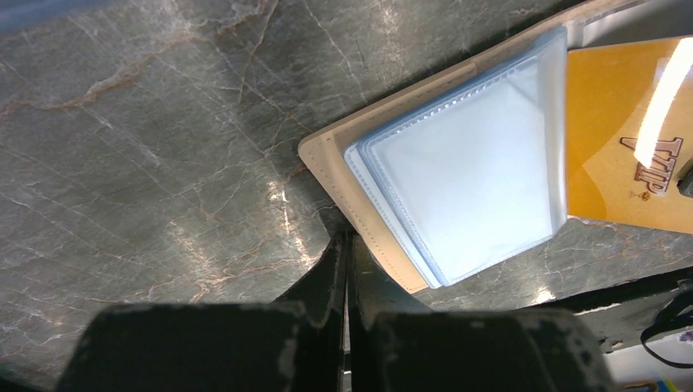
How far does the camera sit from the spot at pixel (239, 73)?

0.093 metres.

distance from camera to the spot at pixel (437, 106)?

0.104 metres.

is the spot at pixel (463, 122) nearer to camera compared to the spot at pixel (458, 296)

Yep.

